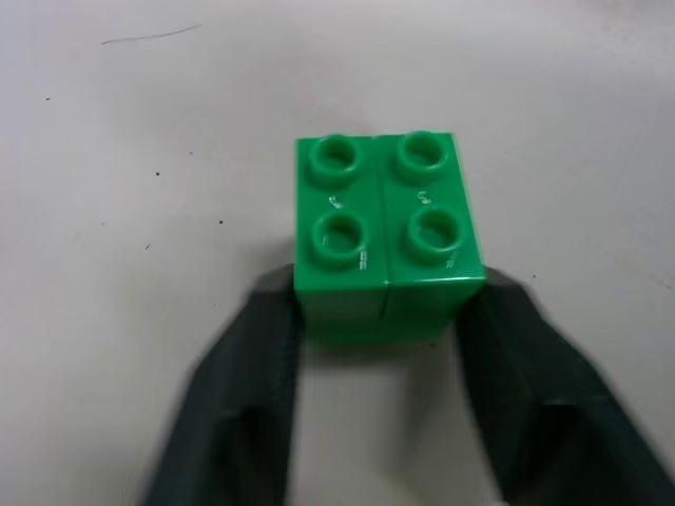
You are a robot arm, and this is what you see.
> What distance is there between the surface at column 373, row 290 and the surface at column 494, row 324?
~0.022 m
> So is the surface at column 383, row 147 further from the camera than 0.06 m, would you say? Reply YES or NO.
YES
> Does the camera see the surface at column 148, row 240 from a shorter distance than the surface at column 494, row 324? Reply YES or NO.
NO
